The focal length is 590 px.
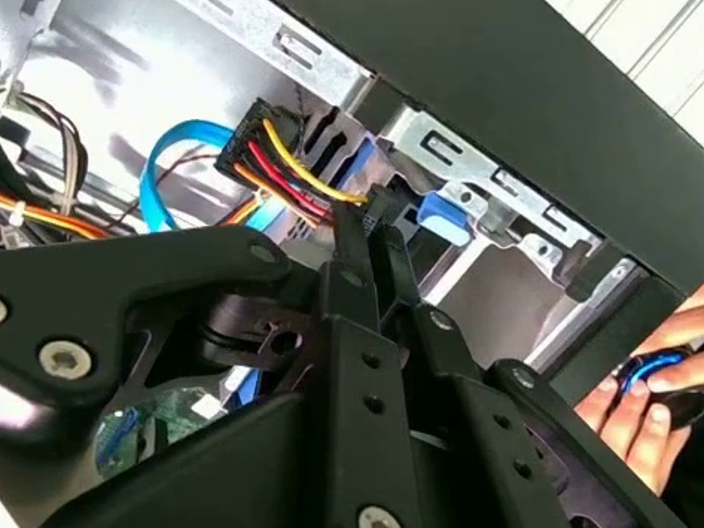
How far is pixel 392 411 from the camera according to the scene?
0.085 m

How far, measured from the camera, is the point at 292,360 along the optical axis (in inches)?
4.60

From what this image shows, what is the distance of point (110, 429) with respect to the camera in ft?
1.242

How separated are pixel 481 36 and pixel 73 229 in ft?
0.552

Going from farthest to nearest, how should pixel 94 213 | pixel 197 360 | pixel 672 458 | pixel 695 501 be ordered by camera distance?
pixel 695 501 → pixel 672 458 → pixel 94 213 → pixel 197 360

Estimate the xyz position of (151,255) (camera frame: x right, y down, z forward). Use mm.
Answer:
(-33, -1, 94)

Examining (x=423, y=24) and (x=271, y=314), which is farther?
(x=423, y=24)

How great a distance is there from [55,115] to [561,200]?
21.1 centimetres

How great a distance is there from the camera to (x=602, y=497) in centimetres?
10.0

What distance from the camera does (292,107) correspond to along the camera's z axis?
317mm

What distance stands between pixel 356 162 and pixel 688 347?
12.95 inches

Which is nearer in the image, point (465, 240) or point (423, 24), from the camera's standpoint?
point (423, 24)

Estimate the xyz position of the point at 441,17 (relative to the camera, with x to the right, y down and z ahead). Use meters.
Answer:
(0.021, -0.059, 0.143)

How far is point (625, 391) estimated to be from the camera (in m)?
0.442

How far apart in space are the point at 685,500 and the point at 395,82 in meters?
0.671

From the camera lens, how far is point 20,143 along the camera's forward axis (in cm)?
29.5

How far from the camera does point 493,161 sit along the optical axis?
0.553 feet

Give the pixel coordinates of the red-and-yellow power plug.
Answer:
(289,153)
